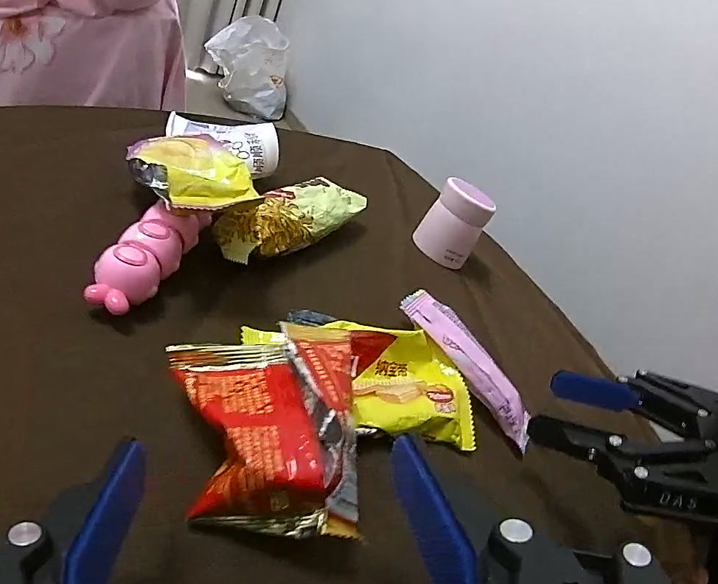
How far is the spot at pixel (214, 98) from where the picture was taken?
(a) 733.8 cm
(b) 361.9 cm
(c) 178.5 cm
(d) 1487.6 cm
c
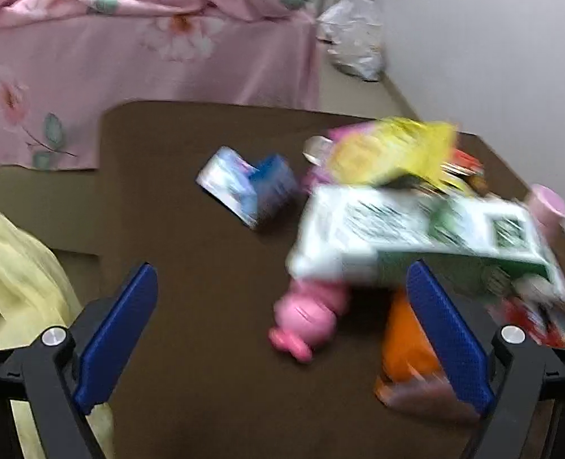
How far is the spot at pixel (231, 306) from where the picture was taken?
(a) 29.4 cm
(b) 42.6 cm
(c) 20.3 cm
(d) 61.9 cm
c
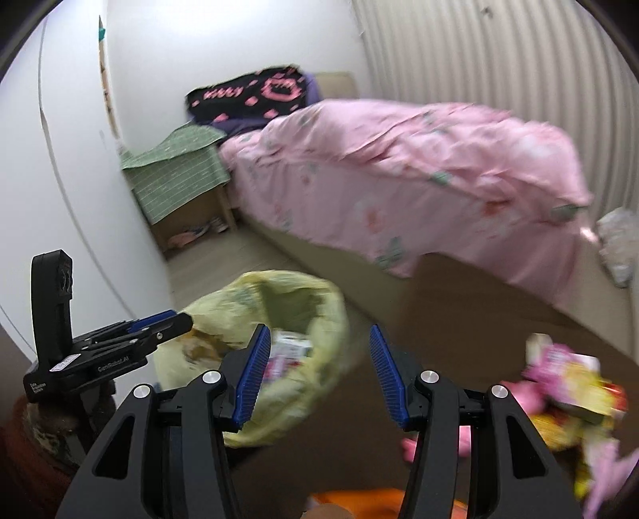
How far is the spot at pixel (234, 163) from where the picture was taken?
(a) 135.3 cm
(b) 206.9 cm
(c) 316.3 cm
a
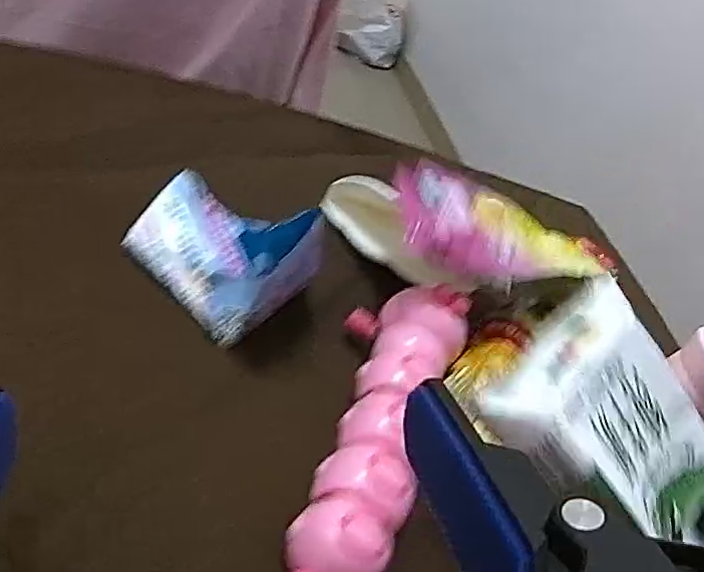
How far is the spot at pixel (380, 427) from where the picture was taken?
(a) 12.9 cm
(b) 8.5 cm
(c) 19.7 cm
c
